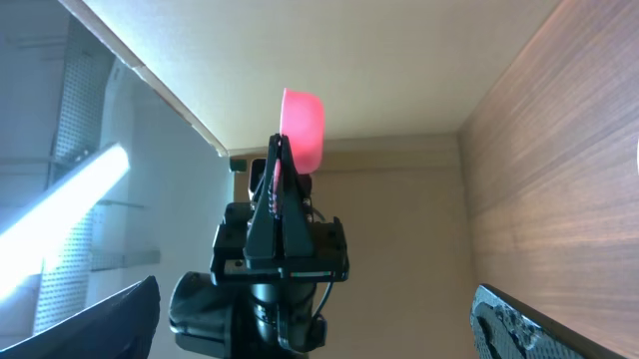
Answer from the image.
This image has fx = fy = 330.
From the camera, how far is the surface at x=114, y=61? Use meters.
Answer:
2.390 m.
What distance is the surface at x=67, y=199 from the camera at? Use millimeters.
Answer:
1739 mm.
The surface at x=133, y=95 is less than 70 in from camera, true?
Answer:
Nope.
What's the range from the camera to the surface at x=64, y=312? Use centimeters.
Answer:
184.1 cm.
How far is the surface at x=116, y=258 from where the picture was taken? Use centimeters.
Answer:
228.4 cm.
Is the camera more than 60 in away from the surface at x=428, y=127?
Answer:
Nope.
